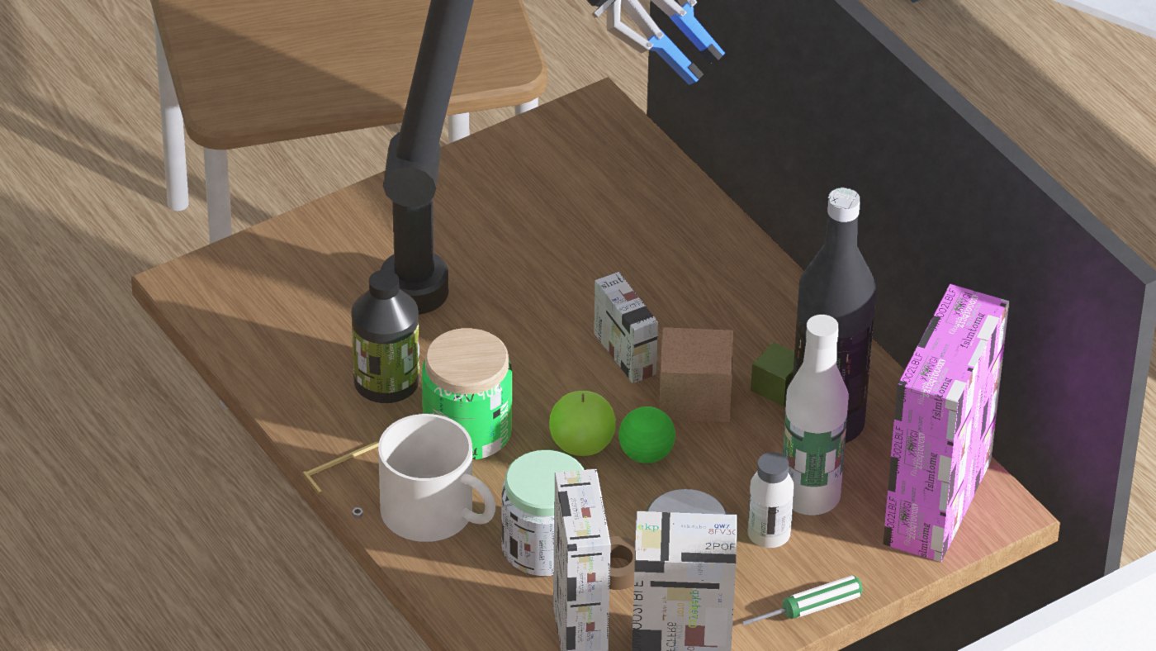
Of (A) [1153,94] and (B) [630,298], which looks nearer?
(B) [630,298]

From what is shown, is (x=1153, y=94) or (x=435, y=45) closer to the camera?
(x=435, y=45)

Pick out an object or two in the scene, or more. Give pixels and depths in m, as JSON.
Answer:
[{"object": "box", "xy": [684, 582], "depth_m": 3.915}, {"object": "jar", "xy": [471, 387], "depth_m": 4.145}]

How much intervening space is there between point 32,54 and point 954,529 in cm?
206.1

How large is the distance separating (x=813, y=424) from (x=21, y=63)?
1999 millimetres

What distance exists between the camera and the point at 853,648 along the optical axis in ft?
15.79

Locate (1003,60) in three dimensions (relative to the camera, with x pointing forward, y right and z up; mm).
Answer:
(5788, 585, 364)

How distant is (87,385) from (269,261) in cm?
94.1

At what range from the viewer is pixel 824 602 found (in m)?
4.06

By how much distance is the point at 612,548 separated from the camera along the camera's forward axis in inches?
161.97

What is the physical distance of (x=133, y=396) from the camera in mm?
5295

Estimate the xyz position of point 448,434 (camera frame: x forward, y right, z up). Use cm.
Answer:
(415.0, -12.7, -10.8)

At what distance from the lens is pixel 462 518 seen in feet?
13.58

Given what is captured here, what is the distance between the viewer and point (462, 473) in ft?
13.44

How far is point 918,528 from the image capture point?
410.5cm

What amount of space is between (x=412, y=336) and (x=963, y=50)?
1.76 m

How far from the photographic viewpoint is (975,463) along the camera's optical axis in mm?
4149

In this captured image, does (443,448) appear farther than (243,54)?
No
